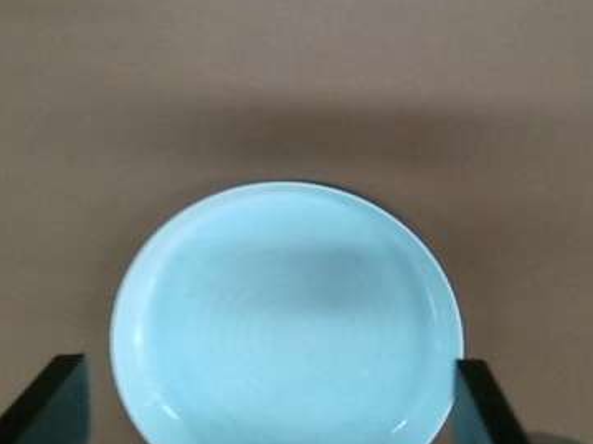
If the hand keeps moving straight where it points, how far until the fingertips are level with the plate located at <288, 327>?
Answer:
6.8 in or so.
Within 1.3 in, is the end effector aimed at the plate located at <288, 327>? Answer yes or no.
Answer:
no
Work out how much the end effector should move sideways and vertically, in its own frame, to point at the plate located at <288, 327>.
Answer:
It's 0.2 in left and 2.3 in down.
